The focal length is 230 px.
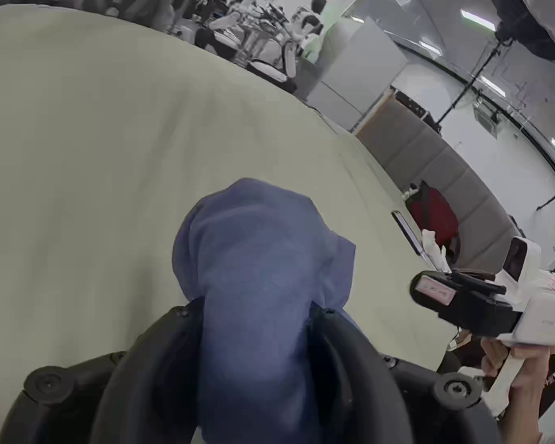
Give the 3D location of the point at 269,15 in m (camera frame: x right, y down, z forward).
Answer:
(-0.026, -2.624, 2.112)

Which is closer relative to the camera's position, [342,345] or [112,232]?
[342,345]

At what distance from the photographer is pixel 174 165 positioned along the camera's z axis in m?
0.224

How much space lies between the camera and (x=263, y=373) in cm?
7.4

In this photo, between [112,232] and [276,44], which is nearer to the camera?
[112,232]

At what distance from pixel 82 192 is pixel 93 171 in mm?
28

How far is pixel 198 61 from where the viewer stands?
1.759 feet

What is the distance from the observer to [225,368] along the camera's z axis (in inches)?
2.90

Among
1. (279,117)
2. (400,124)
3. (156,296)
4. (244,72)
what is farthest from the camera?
(400,124)

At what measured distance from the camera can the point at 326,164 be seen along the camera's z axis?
55.7 centimetres

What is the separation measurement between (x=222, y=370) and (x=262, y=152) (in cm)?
34.7

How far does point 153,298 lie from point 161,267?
2.6 cm

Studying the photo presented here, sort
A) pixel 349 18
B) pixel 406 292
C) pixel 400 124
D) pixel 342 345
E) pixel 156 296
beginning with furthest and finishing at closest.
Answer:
pixel 349 18
pixel 400 124
pixel 406 292
pixel 156 296
pixel 342 345

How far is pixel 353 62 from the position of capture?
100.93 inches

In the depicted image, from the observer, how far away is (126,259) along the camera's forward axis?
13.7cm

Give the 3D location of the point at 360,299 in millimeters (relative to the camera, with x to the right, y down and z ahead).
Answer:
(113, 105, 289)

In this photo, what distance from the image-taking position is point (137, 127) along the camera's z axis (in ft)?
0.726

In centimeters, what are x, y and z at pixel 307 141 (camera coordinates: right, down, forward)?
(8.4, -21.6, 58.8)

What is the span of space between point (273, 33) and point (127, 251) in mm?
3747

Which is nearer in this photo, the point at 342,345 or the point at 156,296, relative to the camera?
the point at 342,345

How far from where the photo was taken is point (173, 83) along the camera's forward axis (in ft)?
1.148

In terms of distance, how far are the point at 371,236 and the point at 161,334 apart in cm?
44.6

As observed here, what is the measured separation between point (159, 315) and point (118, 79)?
1.178 ft
